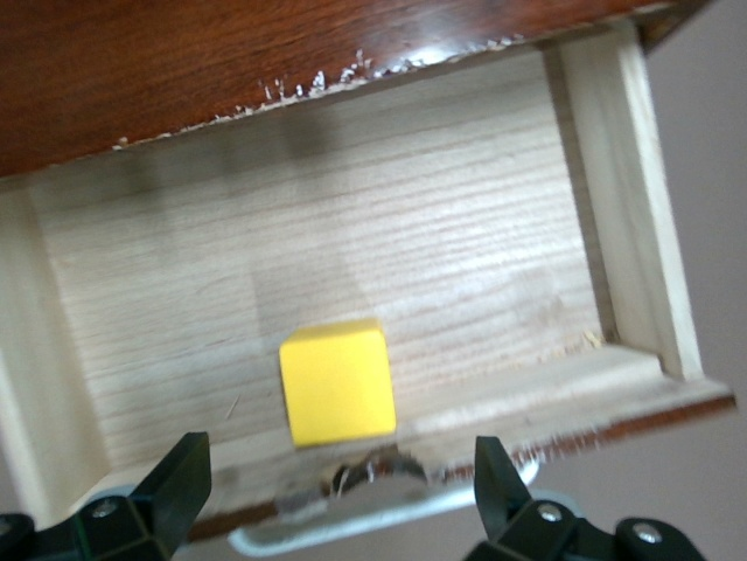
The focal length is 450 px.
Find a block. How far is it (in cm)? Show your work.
Location: (336, 381)
Edges: (282, 391), (392, 373)
Size in pixels = sqrt((392 - 282)**2 + (391 - 373)**2) = 111 px
Real size ~ 5.1 cm
Distance = focal length * real size / size in pixels = 450 * 5.1 / 111 = 20.7 cm
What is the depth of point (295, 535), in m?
0.230
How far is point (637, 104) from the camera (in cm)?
20.5
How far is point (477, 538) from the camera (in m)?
0.293
